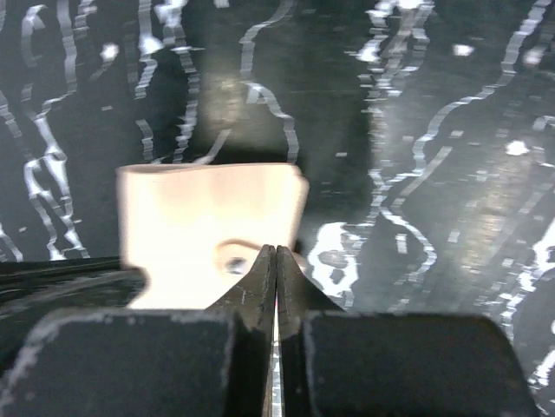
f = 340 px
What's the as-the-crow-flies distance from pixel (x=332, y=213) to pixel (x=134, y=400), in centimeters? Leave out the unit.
14.6

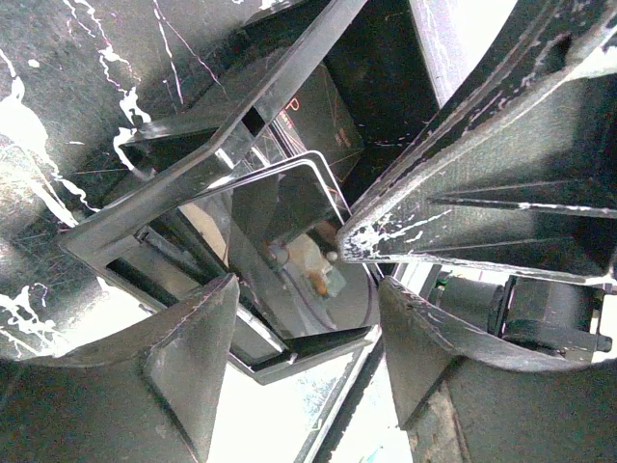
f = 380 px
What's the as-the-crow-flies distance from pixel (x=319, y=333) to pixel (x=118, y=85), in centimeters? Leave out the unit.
13.5

